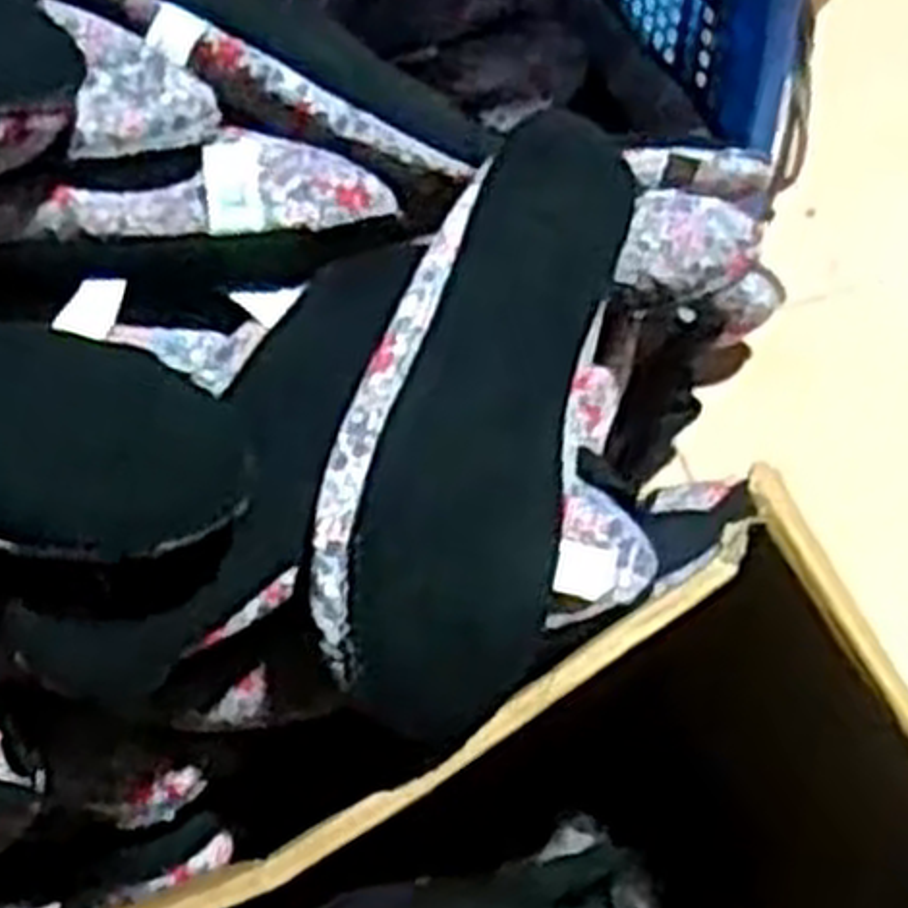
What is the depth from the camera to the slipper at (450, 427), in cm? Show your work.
Edge pixels: (550, 112), (418, 741)
Physical size across the view ≈ 25.8 cm
Size in pixels = √((550 − 418)² + (741 − 112)²) = 643 px
Focal length ≈ 1540 px
Depth = focal length × physical size ÷ size in pixels = 1540 × 25.8 ÷ 643 = 61.8 cm
